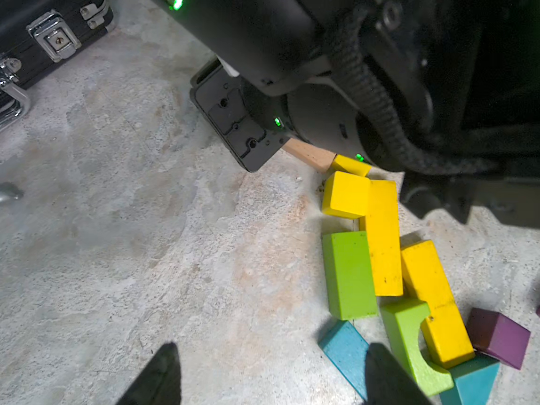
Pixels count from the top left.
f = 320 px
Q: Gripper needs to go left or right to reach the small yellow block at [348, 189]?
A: right
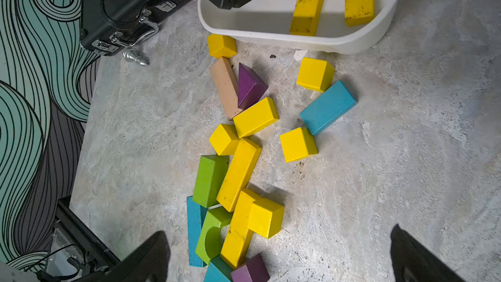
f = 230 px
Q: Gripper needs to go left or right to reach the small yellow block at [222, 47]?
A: left
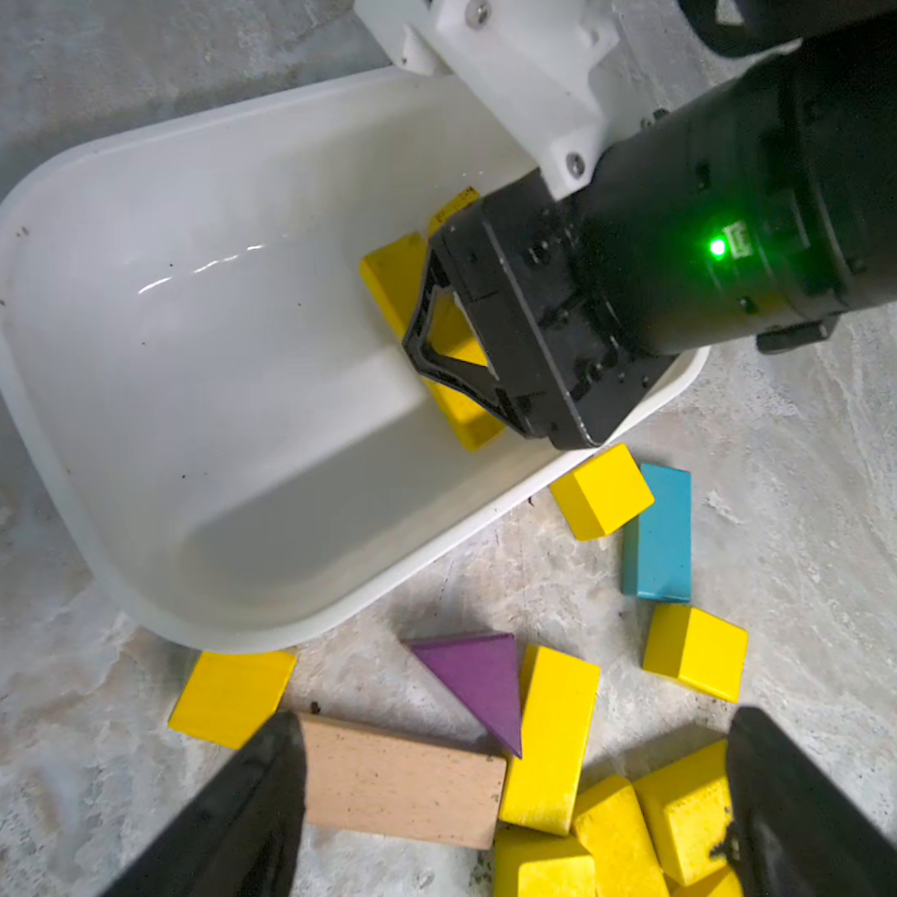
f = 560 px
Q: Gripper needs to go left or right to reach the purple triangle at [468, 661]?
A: left
